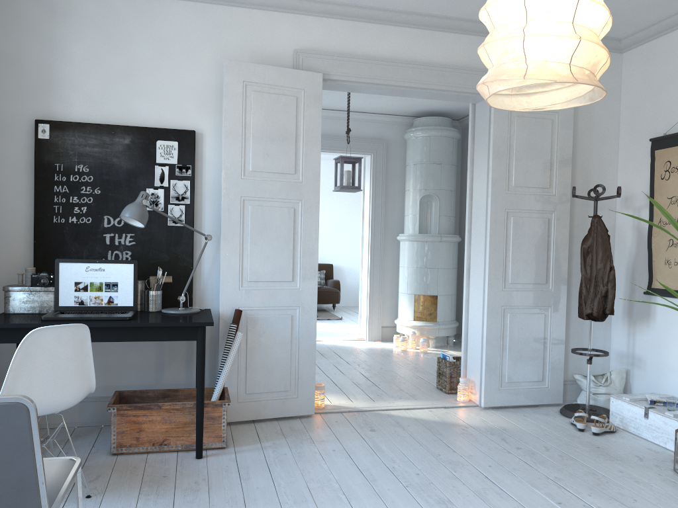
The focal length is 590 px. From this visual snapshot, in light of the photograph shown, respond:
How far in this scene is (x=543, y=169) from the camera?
172 inches

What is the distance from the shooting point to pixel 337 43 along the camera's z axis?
405cm

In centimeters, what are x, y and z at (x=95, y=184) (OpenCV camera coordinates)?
(-152, -50, 366)

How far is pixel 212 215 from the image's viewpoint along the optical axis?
390cm

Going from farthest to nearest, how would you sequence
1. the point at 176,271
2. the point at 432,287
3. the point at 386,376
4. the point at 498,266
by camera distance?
the point at 432,287 > the point at 386,376 > the point at 498,266 > the point at 176,271

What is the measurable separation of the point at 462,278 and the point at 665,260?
3.45 m

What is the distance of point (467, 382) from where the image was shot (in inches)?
178

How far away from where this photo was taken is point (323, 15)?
4.00 metres

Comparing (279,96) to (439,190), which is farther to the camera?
(439,190)

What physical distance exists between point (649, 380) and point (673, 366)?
0.26 meters

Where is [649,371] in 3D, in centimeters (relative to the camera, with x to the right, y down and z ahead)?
(226, 78, 428)

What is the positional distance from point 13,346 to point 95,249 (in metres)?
0.78

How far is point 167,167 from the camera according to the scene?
3.76 meters

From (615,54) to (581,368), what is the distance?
2470mm

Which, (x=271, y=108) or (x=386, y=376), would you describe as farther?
(x=386, y=376)

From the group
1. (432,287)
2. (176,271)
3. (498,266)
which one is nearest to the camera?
(176,271)

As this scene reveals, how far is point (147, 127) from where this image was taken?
373 cm

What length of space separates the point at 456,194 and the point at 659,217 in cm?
354

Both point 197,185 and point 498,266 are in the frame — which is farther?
point 498,266

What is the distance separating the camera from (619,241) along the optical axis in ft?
15.1

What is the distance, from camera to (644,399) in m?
3.93

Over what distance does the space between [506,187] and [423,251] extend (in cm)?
261

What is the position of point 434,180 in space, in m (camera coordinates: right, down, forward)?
(1.12, -0.99, 6.90)
